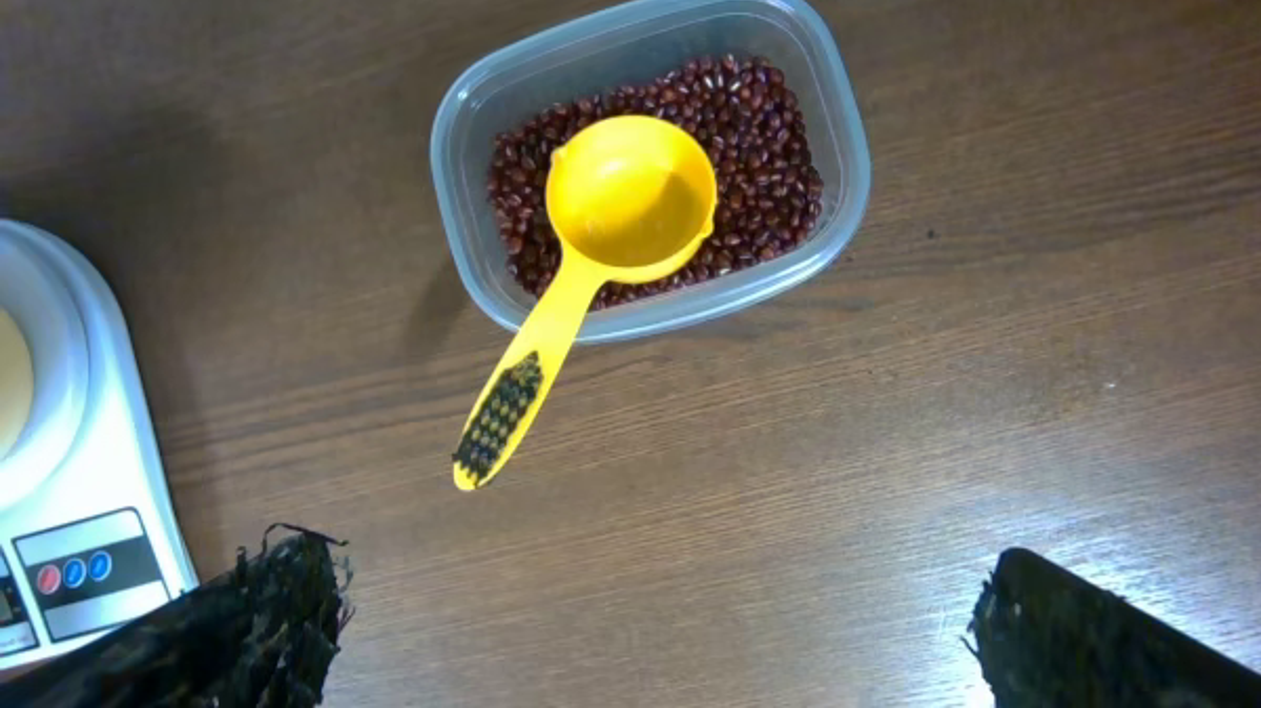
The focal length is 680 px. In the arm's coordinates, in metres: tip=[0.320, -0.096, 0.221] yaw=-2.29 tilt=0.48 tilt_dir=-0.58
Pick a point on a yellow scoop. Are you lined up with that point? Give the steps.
Yellow scoop: pixel (633, 171)
Where the gripper would land: (704, 426)
Offset right in the picture ≈ -0.027 m
Offset up in the picture ≈ 0.107 m
Picture right, in the arm's axes = (cos(yaw), sin(yaw)) = (cos(-2.29), sin(-2.29)) = (-0.659, -0.752)
Picture up, in the arm's axes = (-sin(yaw), cos(yaw)) = (0.752, -0.659)
Move = offset right × picture right + offset up × picture up = -0.027 × (-0.659, -0.752) + 0.107 × (0.752, -0.659) = (0.098, -0.050) m
Target = tip + move = (0.320, -0.096) + (0.098, -0.050) = (0.418, -0.146) m
Length of the move = √(0.098² + (-0.050)²) = 0.110 m
Lined up (within 0.02 m)? 0.110 ≥ 0.02, so no
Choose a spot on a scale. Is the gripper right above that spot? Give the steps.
Scale: pixel (95, 561)
Where the gripper would land: (704, 426)
Offset right in the picture ≈ -0.296 m
Offset up in the picture ≈ -0.068 m
Picture right, in the arm's axes = (cos(yaw), sin(yaw)) = (cos(-2.29), sin(-2.29)) = (-0.659, -0.752)
Picture up, in the arm's axes = (-sin(yaw), cos(yaw)) = (0.752, -0.659)
Move = offset right × picture right + offset up × picture up = -0.296 × (-0.659, -0.752) + (-0.068) × (0.752, -0.659) = (0.144, 0.267) m
Target = tip + move = (0.320, -0.096) + (0.144, 0.267) = (0.464, 0.171) m
Length of the move = √(0.144² + 0.267²) = 0.303 m
Lined up (within 0.02 m)? 0.303 ≥ 0.02, so no
